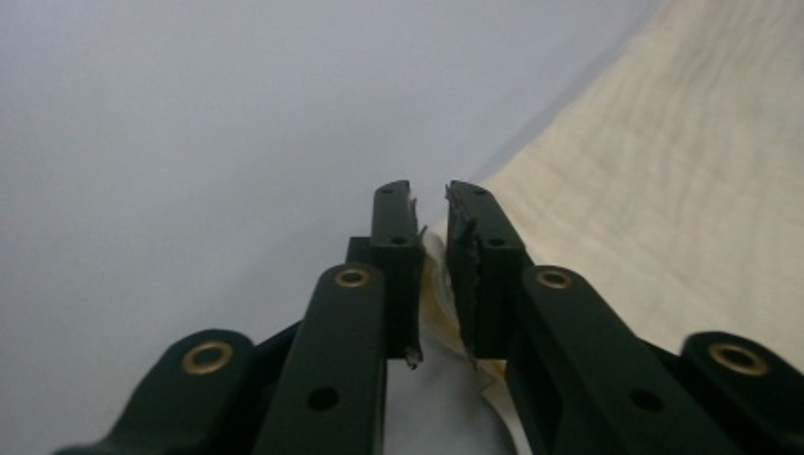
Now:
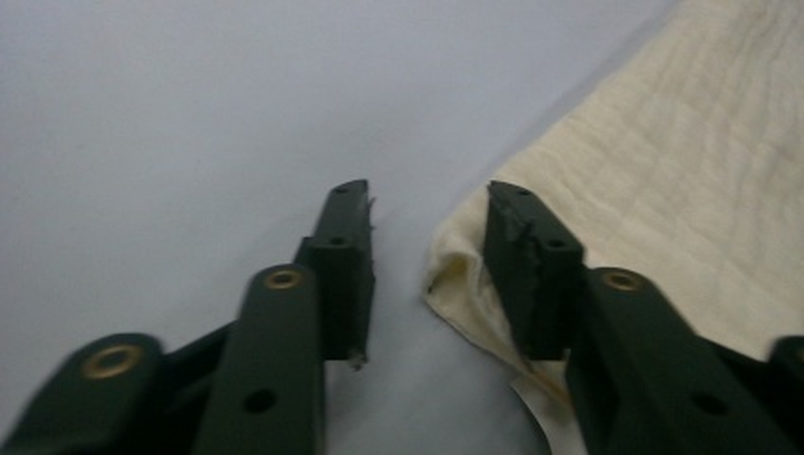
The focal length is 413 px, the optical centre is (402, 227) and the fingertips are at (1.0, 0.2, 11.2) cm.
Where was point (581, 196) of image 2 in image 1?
[542, 215]
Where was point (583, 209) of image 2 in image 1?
[544, 226]
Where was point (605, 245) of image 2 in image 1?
[564, 258]
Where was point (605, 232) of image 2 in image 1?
[564, 247]
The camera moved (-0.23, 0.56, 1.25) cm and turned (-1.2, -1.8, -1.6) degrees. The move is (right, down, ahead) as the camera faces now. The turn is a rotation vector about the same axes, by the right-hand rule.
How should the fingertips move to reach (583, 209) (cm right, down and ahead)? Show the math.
Same point in image 1: (544, 226)
Lens distortion: small
Without the rotation = (544, 226) rotated by (1.2, 1.8, 1.6) degrees = (559, 221)
Parallax in x = 559 − 583 = -24 px
Pixels from centre = 559 − 402 = 157 px
Depth = (focal length × move right − pixels from centre × move ahead) / parallax = (413 × (-0.23) − 157 × 1.25) / (-24) = (-94.99 − 196.25) / (-24) = -291.24 / (-24) = 12.1 cm
Right of the camera = (x − centre x) × depth / focal length = (583 − 402) × 12.1 / 413 = 5.3 cm
Down from the camera = (y − centre y) × depth / focal length = (209 − 227) × 12.1 / 413 = -0.5 cm
Offset = (right, down, depth) − fingertips = (5.3, -0.5, 12.1) − (1.0, 0.2, 11.2) = (4.3, -0.7, 0.9) cm
Between the fingers? maybe
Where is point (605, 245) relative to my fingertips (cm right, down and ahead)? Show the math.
Same point in image 1: (564, 258)
Lens distortion: small
Without the rotation = (564, 258) rotated by (1.2, 1.8, 1.6) degrees = (578, 254)
Parallax in x = 578 − 605 = -27 px
Pixels from centre = 578 − 402 = 176 px
Depth = (focal length × move right − pixels from centre × move ahead) / parallax = (413 × (-0.23) − 176 × 1.25) / (-27) = (-94.99 − 220) / (-27) = -314.99 / (-27) = 11.7 cm
Right of the camera = (x − centre x) × depth / focal length = (605 − 402) × 11.7 / 413 = 5.8 cm
Down from the camera = (y − centre y) × depth / focal length = (245 − 227) × 11.7 / 413 = 0.5 cm
Offset = (right, down, depth) − fingertips = (5.8, 0.5, 11.7) − (1.0, 0.2, 11.2) = (4.8, 0.3, 0.5) cm
Between the fingers? maybe
